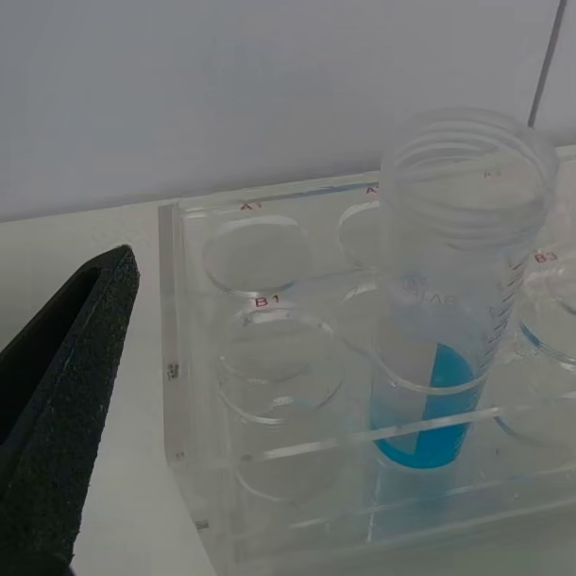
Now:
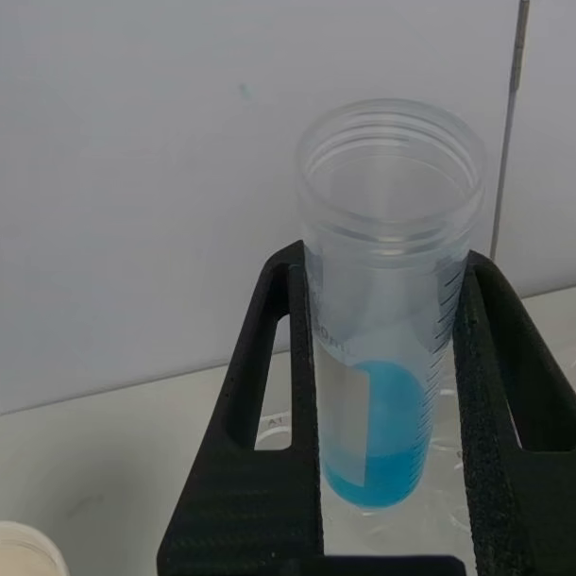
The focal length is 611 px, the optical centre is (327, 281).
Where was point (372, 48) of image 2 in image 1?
out of view
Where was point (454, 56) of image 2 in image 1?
out of view
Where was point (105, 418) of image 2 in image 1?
[6, 258]
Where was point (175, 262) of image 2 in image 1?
[105, 10]
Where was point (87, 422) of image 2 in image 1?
out of view
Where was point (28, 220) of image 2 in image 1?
out of view
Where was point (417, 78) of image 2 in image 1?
out of view
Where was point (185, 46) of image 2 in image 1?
out of view
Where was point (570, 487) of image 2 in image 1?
on the gripper
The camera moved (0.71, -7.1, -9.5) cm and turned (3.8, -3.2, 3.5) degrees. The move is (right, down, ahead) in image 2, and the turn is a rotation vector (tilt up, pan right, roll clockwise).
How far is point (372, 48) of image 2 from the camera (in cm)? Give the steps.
In image 1: out of view, so can't triangulate
Estimated depth ≈ 27.8 cm
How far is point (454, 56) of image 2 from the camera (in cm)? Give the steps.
In image 1: out of view, so can't triangulate
Estimated depth ≈ 29.2 cm
